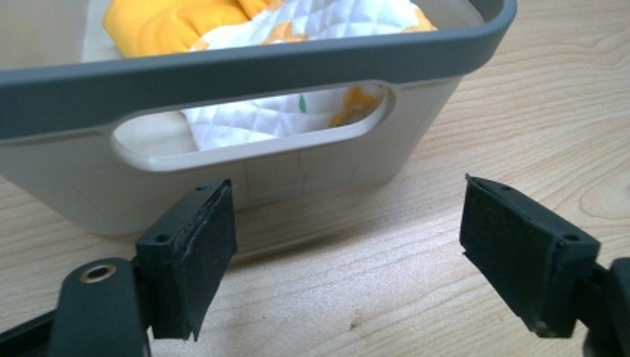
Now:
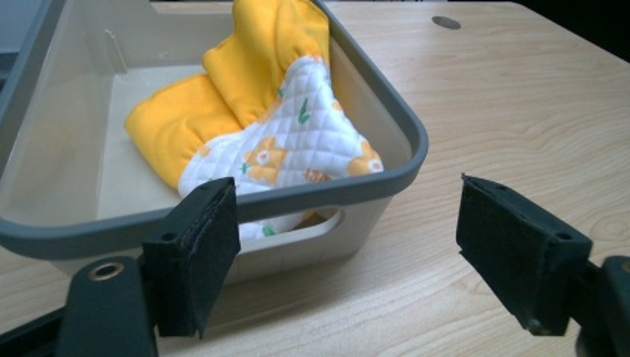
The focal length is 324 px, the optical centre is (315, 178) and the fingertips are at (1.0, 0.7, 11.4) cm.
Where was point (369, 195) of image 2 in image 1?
[431, 69]
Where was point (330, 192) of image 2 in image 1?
[379, 55]
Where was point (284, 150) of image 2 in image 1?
[304, 37]
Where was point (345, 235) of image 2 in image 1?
[387, 144]
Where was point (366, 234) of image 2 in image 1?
[411, 147]
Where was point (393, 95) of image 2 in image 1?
out of view
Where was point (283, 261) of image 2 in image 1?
[305, 179]
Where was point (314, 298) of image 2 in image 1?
[345, 228]
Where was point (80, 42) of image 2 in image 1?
out of view
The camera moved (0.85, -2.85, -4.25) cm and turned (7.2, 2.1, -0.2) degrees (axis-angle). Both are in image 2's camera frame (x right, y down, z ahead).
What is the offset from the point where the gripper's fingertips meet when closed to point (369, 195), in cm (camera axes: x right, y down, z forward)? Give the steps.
Match in image 1: (431, 69)
Lens distortion: small
Without the rotation = (431, 69) rotated by (-7.2, -2.1, 0.2) degrees = (414, 114)
Disparity in y = 114 − 195 = -81 px
Pixels from centre = 114 − 178 = -64 px
Depth = (focal length × move down − pixels from centre × move ahead) ÷ disparity = (324 × (-2.85) − (-64) × (-4.25)) ÷ (-81) = (-923.4 − 272) ÷ (-81) = -1195.4 ÷ (-81) = 14.8 cm
Right of the camera = (x − centre x) × depth ÷ focal length = (369 − 315) × 14.8 ÷ 324 = 2.5 cm
Down from the camera = (y − centre y) × depth ÷ focal length = (195 − 178) × 14.8 ÷ 324 = 0.8 cm
Offset = (right, down, depth) − fingertips = (2.5, 0.8, 14.8) − (1.0, 0.7, 11.4) = (1.5, 0.1, 3.4) cm
Between the fingers? no
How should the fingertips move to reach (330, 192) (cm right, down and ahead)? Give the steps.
Match in image 1: (379, 55)
Lens distortion: small
Without the rotation = (379, 55) rotated by (-7.2, -2.1, 0.2) degrees = (365, 101)
Disparity in y = 101 − 192 = -91 px
Pixels from centre = 101 − 178 = -77 px
Depth = (focal length × move down − pixels from centre × move ahead) ÷ disparity = (324 × (-2.85) − (-77) × (-4.25)) ÷ (-91) = (-923.4 − 327.25) ÷ (-91) = -1250.65 ÷ (-91) = 13.7 cm
Right of the camera = (x − centre x) × depth ÷ focal length = (330 − 315) × 13.7 ÷ 324 = 0.6 cm
Down from the camera = (y − centre y) × depth ÷ focal length = (192 − 178) × 13.7 ÷ 324 = 0.6 cm
Offset = (right, down, depth) − fingertips = (0.6, 0.6, 13.7) − (1.0, 0.7, 11.4) = (-0.4, -0.1, 2.3) cm
Between the fingers? no
